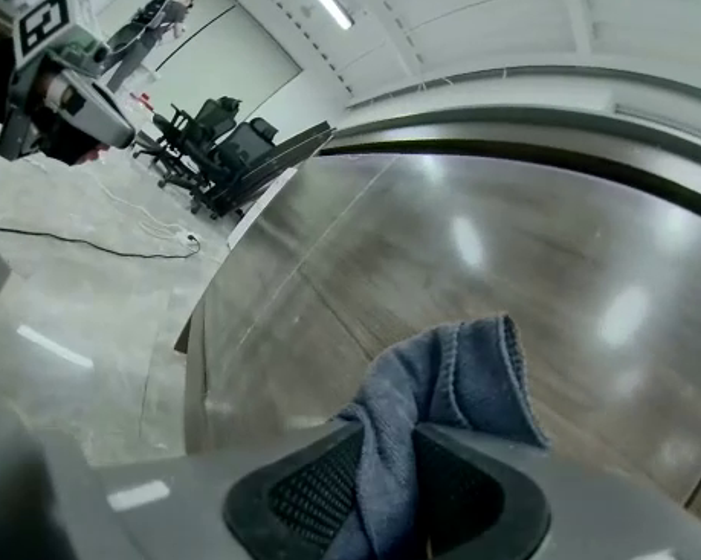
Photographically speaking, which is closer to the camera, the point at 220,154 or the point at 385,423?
the point at 385,423

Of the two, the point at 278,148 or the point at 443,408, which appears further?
the point at 278,148

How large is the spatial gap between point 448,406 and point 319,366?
11.1 centimetres

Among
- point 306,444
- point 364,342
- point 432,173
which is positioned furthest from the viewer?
point 432,173

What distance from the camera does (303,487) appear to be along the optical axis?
57 mm

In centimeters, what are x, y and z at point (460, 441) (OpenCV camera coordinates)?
(3.9, 6.0, 6.5)

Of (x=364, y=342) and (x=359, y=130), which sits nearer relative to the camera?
(x=364, y=342)

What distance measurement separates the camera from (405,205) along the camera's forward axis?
21.5cm

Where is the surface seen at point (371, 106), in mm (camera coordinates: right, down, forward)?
(210, -2462, 2893)

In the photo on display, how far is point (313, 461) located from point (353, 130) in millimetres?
577

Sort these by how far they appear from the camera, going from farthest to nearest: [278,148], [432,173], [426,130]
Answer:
1. [278,148]
2. [426,130]
3. [432,173]

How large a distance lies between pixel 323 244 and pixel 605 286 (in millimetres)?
262

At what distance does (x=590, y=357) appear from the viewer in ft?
0.21

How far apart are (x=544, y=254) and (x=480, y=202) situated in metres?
0.07

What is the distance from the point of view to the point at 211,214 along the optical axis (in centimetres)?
222.7

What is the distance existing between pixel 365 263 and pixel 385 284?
0.124ft

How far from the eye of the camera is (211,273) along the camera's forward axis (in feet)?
3.89

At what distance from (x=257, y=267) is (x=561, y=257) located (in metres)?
0.40

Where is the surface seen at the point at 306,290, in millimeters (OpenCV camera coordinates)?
(-47, 11, 246)

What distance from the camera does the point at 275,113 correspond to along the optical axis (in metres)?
3.19

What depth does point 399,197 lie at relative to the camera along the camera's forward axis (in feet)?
0.76

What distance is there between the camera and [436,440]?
2.84 inches

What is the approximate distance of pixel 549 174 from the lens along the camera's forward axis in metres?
0.13
